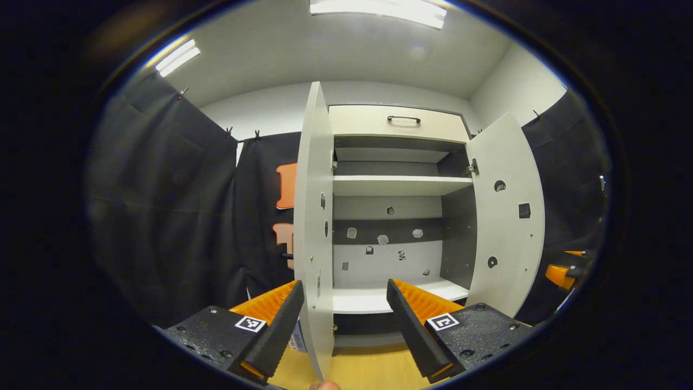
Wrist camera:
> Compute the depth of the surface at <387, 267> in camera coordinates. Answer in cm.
66.6 cm
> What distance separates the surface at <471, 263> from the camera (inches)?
16.6 in
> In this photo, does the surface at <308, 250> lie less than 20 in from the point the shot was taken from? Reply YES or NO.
YES
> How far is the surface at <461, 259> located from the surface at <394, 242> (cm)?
29.0 cm
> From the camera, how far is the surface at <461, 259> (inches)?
19.4 in
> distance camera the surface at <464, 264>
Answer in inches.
18.3 in
